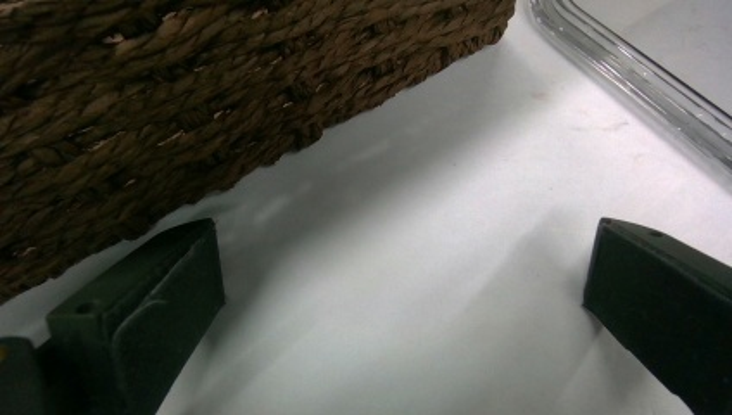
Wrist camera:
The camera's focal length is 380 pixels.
(1) Determine whether the point at x=145, y=265 or the point at x=681, y=230 is closer to the camera.
Solution: point at x=145, y=265
(2) Determine whether the point at x=173, y=49 or the point at x=321, y=94 is closer to the camera.
Solution: point at x=173, y=49
(3) distance from camera to the point at x=261, y=343? In millimeters, please. Digits only.
Solution: 89
(4) Distance between the point at x=145, y=265 and the point at x=465, y=210 please
In millimeters, please. Digits only.
Solution: 78
(5) Tell me the distance from the viewpoint to the point at x=465, y=210. In millimeters, please. Digits only.
Solution: 105
(6) Depth to the point at x=227, y=305, please. In millimeters, please. Digits only.
Solution: 93
